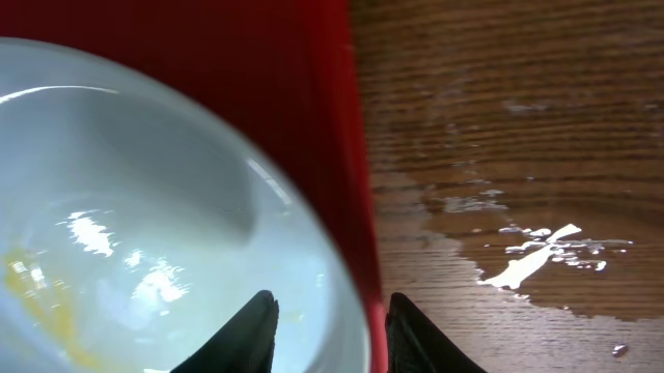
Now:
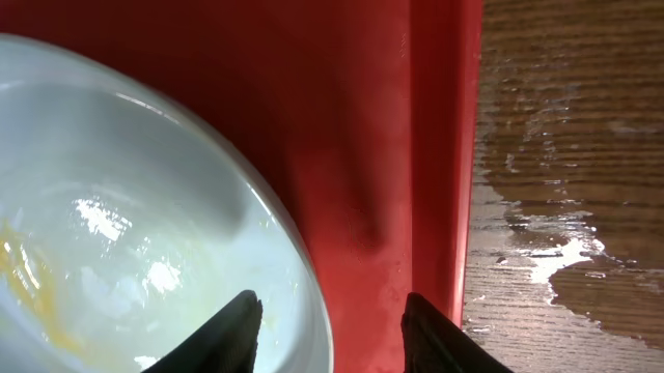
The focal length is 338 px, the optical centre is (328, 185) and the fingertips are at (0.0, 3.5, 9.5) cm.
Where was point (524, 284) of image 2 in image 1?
[452, 265]
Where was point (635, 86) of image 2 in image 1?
[520, 65]
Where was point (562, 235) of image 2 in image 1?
[478, 214]
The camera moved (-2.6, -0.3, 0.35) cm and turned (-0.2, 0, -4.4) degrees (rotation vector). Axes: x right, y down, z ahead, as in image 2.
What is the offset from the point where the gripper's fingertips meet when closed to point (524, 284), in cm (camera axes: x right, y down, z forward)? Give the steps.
Same point in image 1: (452, 265)
Lens distortion: small
With the camera's turn undone = (452, 265) rotated by (0.2, 0, 4.4) degrees = (445, 273)
Parallax in x = 445 - 524 = -79 px
Pixels from centre = 445 - 328 = 117 px
Depth = (focal length * move right - pixels from centre * move ahead) / parallax = (338 * (-2.6) - 117 * 0.35) / (-79) = (-878.8 - 40.95) / (-79) = -919.75 / (-79) = 11.6 cm
Right of the camera = (x - centre x) * depth / focal length = (524 - 328) * 11.6 / 338 = 6.7 cm
Down from the camera = (y - centre y) * depth / focal length = (284 - 185) * 11.6 / 338 = 3.4 cm
From the fingertips = (right, down, depth) - fingertips = (6.7, 3.4, 11.6) - (0.0, 3.5, 9.5) = (6.7, -0.1, 2.1) cm
If I closed now, would that point be between the fingertips? no
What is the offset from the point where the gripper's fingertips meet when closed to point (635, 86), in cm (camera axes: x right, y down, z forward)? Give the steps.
Same point in image 1: (520, 65)
Lens distortion: small
With the camera's turn undone = (520, 65) rotated by (0.2, 0, 4.4) degrees = (529, 79)
Parallax in x = 529 - 635 = -106 px
Pixels from centre = 529 - 328 = 201 px
Depth = (focal length * move right - pixels from centre * move ahead) / parallax = (338 * (-2.6) - 201 * 0.35) / (-106) = (-878.8 - 70.35) / (-106) = -949.15 / (-106) = 9.0 cm
Right of the camera = (x - centre x) * depth / focal length = (635 - 328) * 9.0 / 338 = 8.2 cm
Down from the camera = (y - centre y) * depth / focal length = (86 - 185) * 9.0 / 338 = -2.6 cm
From the fingertips = (right, down, depth) - fingertips = (8.2, -2.6, 9.0) - (0.0, 3.5, 9.5) = (8.2, -6.1, -0.5) cm
If I closed now, would that point be between the fingertips? no
